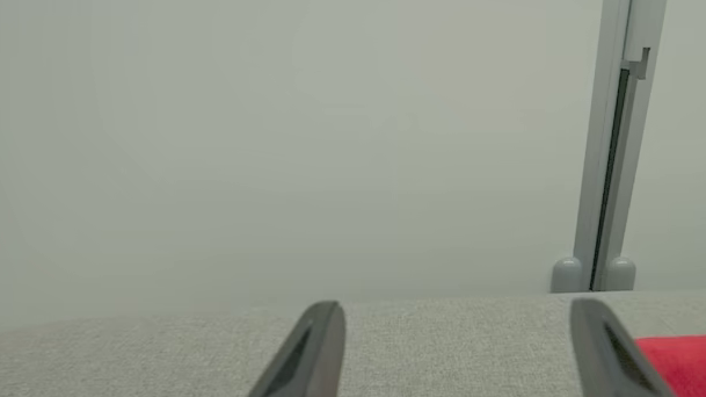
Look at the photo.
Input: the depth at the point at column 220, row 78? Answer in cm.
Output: It's about 67.8 cm away.
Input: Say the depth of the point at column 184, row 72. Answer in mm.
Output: It's roughly 681 mm from the lens.
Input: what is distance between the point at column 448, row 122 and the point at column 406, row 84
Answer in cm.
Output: Close to 6.3 cm.
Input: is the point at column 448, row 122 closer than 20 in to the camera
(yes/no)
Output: no
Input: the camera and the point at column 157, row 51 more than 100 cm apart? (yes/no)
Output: no
